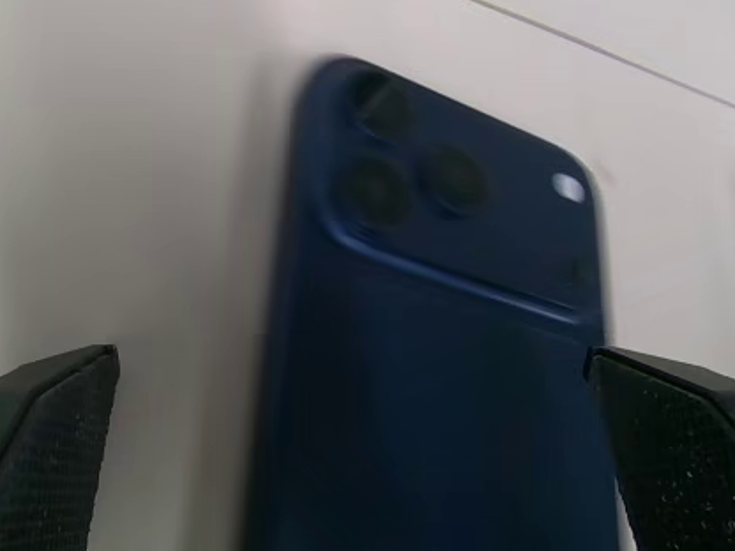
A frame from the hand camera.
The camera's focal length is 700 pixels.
The 3D distance between the surface at 7,67 and the surface at 64,463 comes to 6.7 cm.
The direct distance between the surface at 211,359 and the surface at 73,548 works out to 3.7 cm.
The surface at 73,548 is at a depth of 7.6 cm.
The surface at 211,359 lies at roughly 10.7 cm from the camera.
Straight-line distance, the surface at 75,18 to the surface at 48,16: 0.4 cm.
